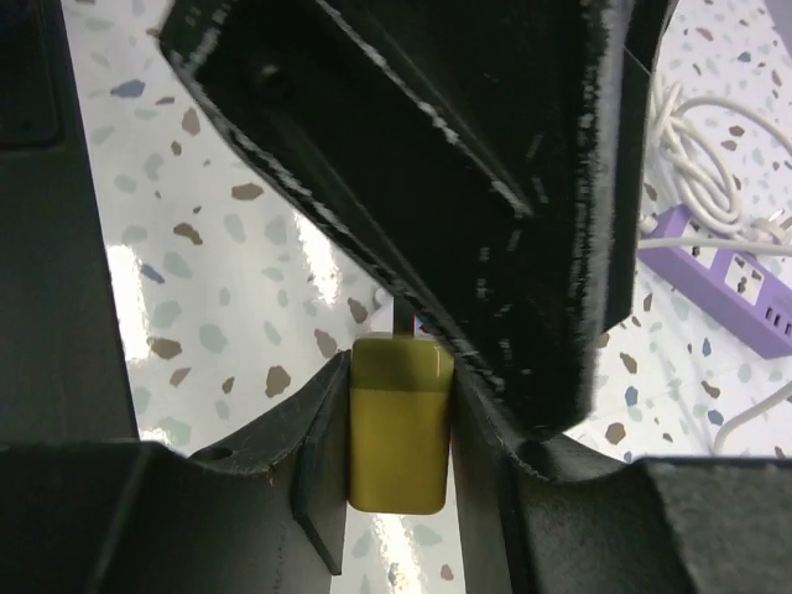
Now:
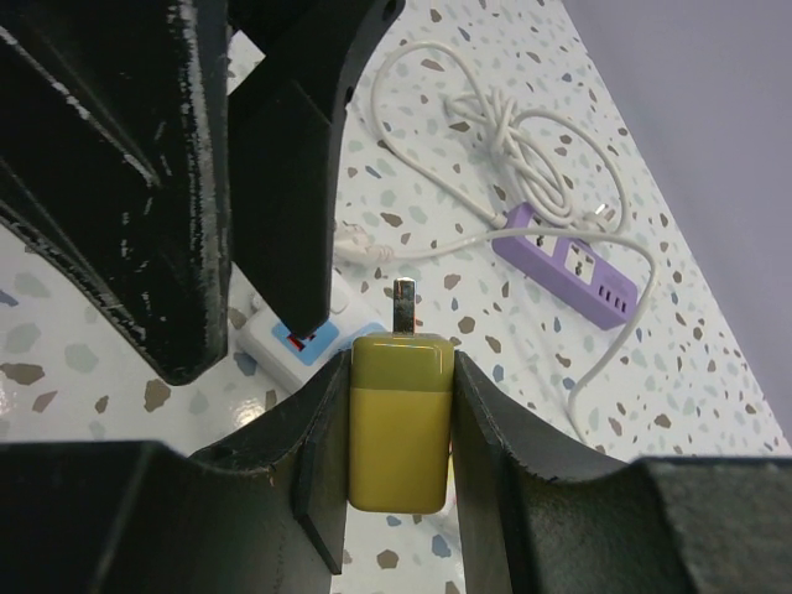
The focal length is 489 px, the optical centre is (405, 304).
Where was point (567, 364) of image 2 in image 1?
[715, 394]
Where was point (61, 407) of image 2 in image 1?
[193, 384]
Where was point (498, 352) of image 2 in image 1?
[633, 372]
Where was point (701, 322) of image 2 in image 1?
out of view
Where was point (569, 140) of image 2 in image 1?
[741, 132]
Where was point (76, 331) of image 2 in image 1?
[210, 311]
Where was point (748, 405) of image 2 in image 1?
out of view
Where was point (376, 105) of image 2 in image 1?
hidden
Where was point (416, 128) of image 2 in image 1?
hidden
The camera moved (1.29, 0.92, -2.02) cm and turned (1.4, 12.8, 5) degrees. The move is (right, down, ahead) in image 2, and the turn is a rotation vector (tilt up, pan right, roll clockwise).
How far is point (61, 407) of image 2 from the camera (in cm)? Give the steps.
Match in image 1: (193, 384)
Lens distortion: small
With the camera's turn undone = (193, 384) rotated by (-1.4, -12.8, -5) degrees = (55, 434)
Shift in y = 434 - 407 = 27 px
Pixels from centre = 434 - 304 = 130 px
Depth = (focal length × move down - pixels from centre × move ahead) / shift = (489 × 0.92 - 130 × (-2.02)) / 27 = (449.88 - (-262.6)) / 27 = 712.48 / 27 = 26.4 cm
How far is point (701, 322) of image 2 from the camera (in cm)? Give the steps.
Match in image 1: out of view, so can't triangulate
Depth ≈ 58.0 cm
